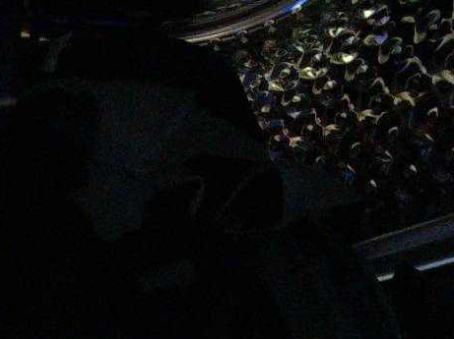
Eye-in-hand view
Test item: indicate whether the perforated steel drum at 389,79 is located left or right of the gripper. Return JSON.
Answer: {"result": "right"}
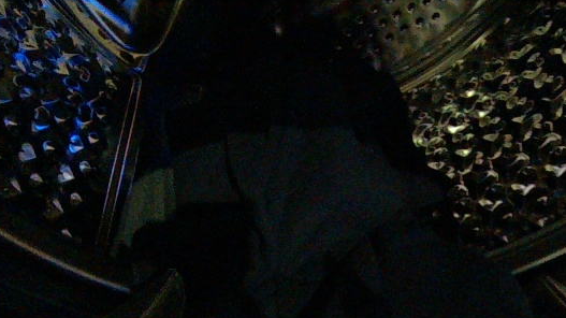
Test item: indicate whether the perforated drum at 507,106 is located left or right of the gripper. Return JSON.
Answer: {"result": "right"}
